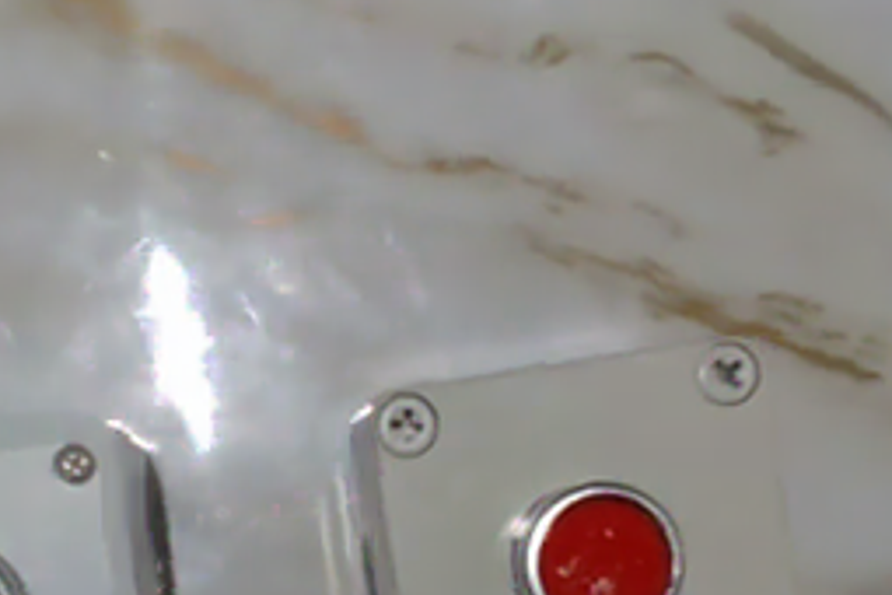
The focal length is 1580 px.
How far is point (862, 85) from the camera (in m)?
0.357
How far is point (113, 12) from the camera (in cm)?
36.0
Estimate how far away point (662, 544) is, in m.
0.270
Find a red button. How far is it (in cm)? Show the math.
Position in the image: (603, 554)
Edge pixels: (529, 565), (676, 565)
Span in pixels = 676 - 529 = 147 px
Actual span ≈ 2.5 cm
Depth = focal length · actual span / span in pixels = 1580 · 2.5 / 147 = 26.9 cm
